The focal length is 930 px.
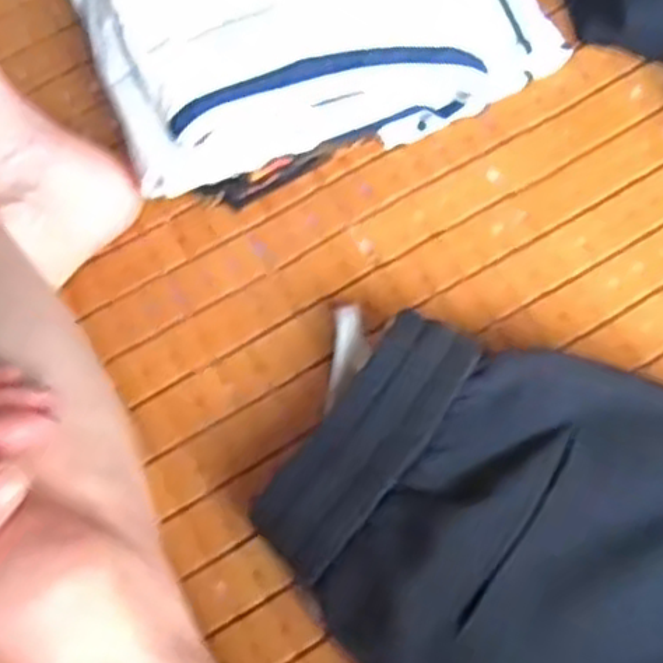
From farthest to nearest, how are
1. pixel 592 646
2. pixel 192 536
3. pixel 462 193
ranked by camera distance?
pixel 462 193
pixel 192 536
pixel 592 646

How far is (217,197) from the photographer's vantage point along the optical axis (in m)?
0.62

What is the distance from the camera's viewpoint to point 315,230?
0.61m

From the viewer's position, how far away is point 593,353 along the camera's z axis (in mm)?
583

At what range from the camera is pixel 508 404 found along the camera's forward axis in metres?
0.52

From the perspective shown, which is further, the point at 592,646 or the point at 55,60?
the point at 55,60

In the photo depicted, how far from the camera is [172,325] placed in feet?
1.95

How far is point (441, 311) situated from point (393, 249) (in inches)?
2.12

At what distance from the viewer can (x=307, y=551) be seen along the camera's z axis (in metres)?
0.51

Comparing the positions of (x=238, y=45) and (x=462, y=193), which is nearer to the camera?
(x=238, y=45)

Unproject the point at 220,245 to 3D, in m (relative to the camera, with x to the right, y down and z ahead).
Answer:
(-0.073, -0.057, 0.611)

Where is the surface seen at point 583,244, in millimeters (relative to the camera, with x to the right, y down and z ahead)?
(165, -57, 606)

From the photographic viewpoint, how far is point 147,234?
24.46 inches

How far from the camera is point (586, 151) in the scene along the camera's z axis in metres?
0.63

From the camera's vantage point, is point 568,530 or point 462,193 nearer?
point 568,530

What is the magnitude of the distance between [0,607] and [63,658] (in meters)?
0.03

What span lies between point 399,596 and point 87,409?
0.19 metres

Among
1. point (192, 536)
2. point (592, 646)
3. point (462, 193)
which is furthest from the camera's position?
point (462, 193)

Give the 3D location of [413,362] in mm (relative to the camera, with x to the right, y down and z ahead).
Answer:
(46, 17, 520)

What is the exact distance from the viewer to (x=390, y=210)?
614 mm

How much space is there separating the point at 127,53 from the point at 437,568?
0.34m

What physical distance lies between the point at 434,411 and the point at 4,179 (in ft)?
0.96

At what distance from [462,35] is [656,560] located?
0.35 metres
